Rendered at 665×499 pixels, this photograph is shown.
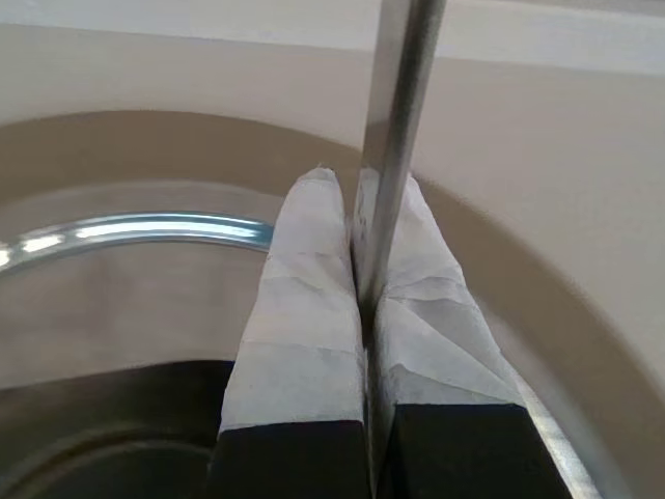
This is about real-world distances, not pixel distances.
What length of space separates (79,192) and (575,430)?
0.553 ft

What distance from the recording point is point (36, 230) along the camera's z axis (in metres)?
0.193

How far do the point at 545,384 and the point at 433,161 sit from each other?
0.091 m

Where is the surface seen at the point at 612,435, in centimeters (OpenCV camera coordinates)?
(8.6, 5.7, 21.6)

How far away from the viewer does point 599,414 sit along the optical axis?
21.7 centimetres

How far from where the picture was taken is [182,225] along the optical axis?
20.6 centimetres

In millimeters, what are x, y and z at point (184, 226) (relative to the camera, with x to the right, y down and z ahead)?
(-46, -7, 206)

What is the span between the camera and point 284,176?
9.07 inches

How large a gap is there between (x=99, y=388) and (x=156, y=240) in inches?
1.86

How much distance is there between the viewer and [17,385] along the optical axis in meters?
0.175

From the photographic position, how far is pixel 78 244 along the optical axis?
195mm

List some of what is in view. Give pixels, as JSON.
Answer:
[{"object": "thin steel ladle handle", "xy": [408, 52]}]

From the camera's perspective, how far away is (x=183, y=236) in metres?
0.205

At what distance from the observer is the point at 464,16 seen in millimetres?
281
